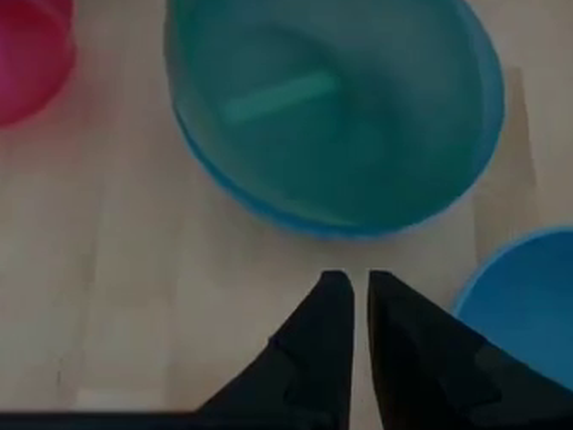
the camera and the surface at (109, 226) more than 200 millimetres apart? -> Yes
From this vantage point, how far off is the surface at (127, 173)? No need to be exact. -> 320 millimetres
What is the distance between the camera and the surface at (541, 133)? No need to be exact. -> 352 millimetres
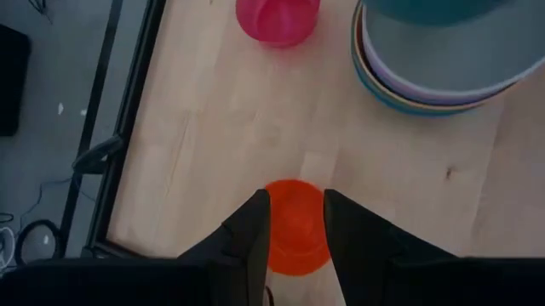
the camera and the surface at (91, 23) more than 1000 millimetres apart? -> Yes
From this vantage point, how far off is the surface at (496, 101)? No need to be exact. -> 325 millimetres
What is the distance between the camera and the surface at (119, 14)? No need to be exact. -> 1471 millimetres
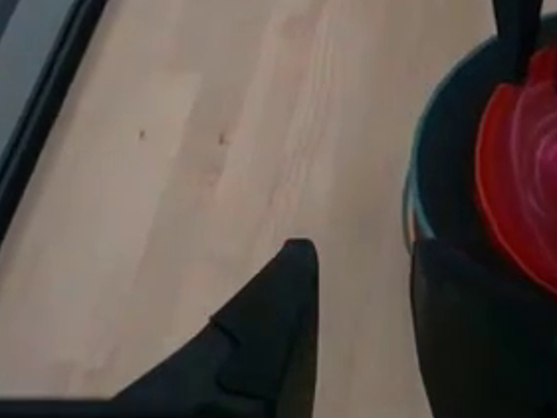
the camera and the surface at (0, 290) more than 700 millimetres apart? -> No
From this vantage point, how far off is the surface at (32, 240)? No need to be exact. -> 515 millimetres
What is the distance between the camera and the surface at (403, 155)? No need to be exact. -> 446 millimetres
